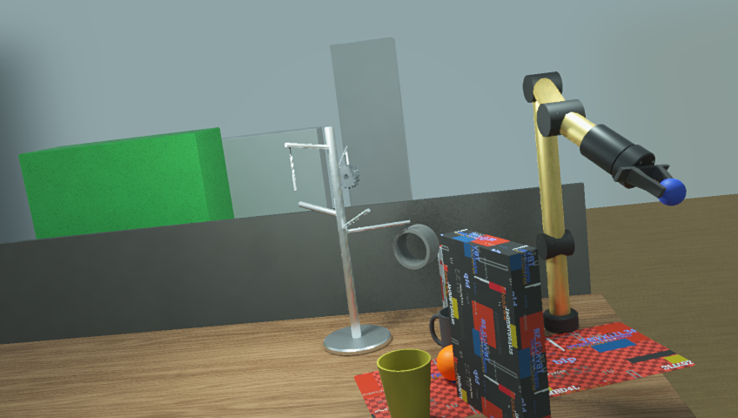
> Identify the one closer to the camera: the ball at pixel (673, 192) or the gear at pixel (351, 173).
the ball
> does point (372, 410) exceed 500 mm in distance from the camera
yep
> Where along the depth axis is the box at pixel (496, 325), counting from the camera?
1034 mm
